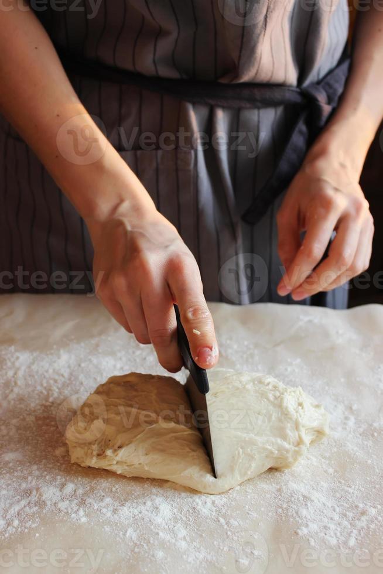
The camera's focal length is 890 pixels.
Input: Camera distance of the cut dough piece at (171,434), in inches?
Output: 33.5 inches or so.
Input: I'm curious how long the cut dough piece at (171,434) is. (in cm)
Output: About 25.0 centimeters, I think.
